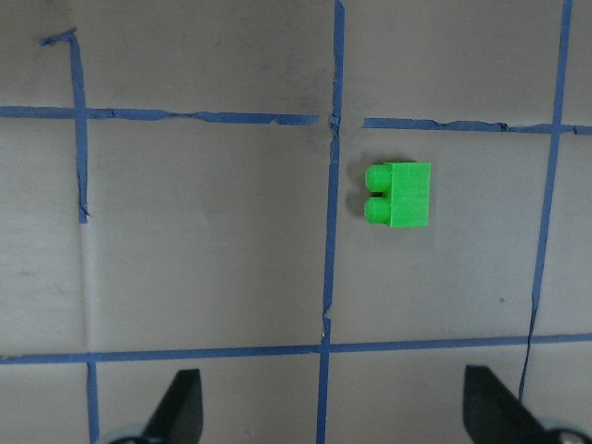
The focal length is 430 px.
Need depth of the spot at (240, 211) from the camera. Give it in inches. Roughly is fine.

17 in

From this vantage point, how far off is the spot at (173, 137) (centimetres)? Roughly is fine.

41 cm

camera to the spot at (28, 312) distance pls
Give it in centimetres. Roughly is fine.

42 cm

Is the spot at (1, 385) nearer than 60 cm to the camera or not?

yes

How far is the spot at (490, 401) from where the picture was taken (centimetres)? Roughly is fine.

12 cm

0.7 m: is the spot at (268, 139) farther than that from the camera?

no

